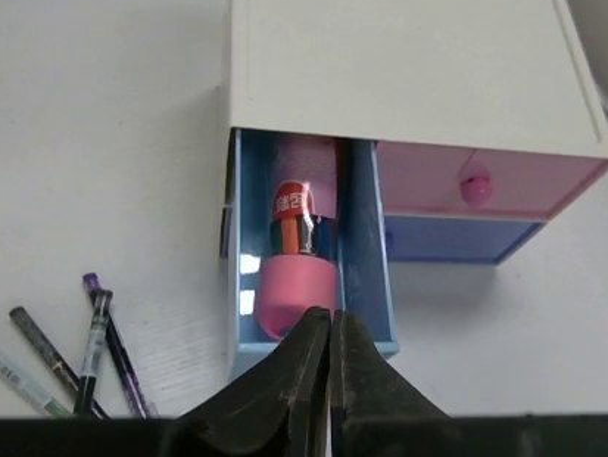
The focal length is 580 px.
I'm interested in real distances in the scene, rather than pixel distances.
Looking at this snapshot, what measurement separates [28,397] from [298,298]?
0.628 ft

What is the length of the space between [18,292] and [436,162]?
11.15 inches

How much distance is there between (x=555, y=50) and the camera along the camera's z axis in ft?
1.198

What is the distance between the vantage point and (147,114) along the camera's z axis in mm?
479

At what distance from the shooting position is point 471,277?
18.04 inches

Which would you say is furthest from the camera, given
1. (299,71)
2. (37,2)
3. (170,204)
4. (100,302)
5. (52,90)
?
(37,2)

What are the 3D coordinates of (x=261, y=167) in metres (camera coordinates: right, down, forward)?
(-0.024, -0.035, 0.340)

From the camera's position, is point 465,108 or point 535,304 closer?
point 465,108

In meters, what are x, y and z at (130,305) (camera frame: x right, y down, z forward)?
(-0.118, 0.053, 0.401)

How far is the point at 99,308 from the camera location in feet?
1.254

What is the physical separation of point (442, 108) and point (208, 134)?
0.220 metres

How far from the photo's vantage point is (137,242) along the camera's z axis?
424mm

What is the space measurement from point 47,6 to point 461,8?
353 millimetres

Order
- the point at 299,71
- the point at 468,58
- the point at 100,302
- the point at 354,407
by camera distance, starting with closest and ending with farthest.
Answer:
the point at 354,407, the point at 299,71, the point at 468,58, the point at 100,302

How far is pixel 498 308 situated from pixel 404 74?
0.712 feet

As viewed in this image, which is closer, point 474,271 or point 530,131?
point 530,131

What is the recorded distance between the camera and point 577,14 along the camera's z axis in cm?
64.6

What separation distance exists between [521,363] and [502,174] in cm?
16.9

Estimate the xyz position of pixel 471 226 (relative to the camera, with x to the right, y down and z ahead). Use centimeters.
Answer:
(12.1, -0.2, 40.5)

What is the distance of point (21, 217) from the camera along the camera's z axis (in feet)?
1.374

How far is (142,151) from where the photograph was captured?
0.462 meters

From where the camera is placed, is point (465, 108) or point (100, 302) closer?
point (465, 108)

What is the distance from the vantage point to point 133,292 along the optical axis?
1.332ft
